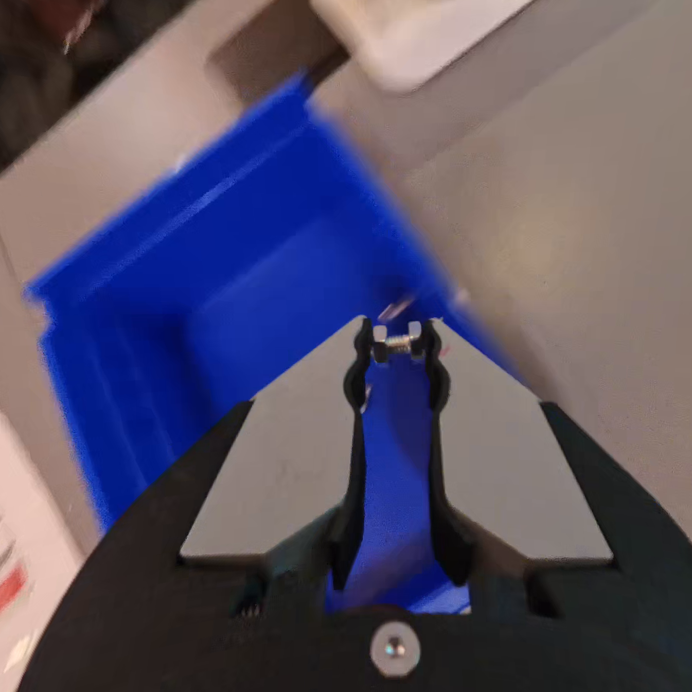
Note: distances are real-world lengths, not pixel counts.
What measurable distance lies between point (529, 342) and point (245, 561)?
0.831ft

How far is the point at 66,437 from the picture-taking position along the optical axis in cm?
38.9

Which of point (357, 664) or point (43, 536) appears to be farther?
point (43, 536)

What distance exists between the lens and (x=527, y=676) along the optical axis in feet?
0.143

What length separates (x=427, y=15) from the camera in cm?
34.8

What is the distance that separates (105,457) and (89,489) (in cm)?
2.0

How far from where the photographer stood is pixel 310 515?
0.229 ft

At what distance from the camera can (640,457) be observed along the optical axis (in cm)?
23.3

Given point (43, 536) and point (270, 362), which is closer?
point (270, 362)

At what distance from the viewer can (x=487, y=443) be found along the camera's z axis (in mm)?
80

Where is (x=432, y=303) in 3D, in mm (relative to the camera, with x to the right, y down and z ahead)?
(52, -25, 237)

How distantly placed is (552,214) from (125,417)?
0.318 meters

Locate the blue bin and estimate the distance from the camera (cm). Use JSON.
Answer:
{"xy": [205, 294], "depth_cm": 35.9}

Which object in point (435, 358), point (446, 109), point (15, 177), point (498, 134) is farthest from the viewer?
point (15, 177)

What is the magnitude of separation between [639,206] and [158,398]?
0.361 meters

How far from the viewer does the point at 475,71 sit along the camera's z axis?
326 millimetres

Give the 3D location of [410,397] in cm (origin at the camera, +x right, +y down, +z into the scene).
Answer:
(4.8, 3.7, 29.0)

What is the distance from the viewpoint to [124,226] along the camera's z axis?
0.281 metres

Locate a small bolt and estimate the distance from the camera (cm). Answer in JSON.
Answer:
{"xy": [393, 343], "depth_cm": 13.6}
